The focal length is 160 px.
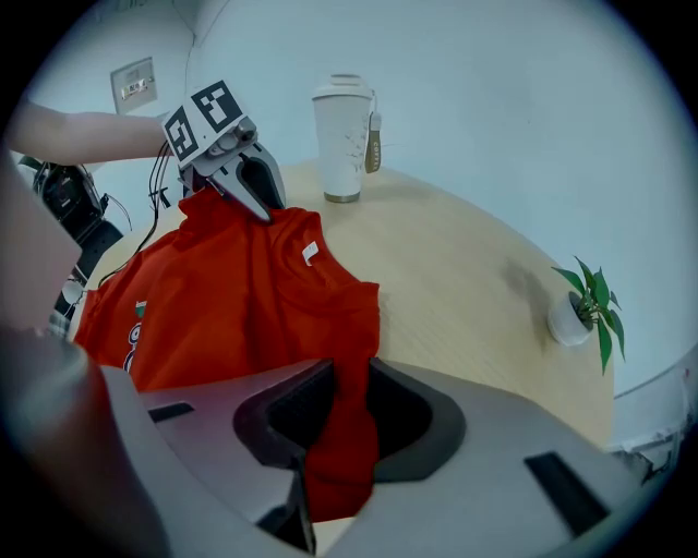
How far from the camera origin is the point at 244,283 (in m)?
0.146

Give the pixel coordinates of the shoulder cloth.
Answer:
(338, 459)

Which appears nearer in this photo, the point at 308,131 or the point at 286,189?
the point at 286,189

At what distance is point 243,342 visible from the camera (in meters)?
0.112

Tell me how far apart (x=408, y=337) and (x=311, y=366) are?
0.079 m

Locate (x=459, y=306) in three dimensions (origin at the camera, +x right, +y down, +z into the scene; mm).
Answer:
(108, 28, 144)

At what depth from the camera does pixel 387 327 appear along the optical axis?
0.133m

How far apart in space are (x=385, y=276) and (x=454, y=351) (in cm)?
9.5

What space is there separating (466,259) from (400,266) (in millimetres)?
97

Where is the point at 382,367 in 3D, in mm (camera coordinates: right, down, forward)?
(18, 52, 88)

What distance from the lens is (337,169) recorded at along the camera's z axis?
229 millimetres

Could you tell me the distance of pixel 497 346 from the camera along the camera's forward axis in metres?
0.116

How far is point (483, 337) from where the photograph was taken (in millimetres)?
123

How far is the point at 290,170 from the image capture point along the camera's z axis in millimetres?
461

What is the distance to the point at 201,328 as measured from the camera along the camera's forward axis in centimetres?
11.7

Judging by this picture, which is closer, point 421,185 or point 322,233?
point 322,233

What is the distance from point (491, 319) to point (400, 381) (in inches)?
5.25

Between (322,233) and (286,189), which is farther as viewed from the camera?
(286,189)
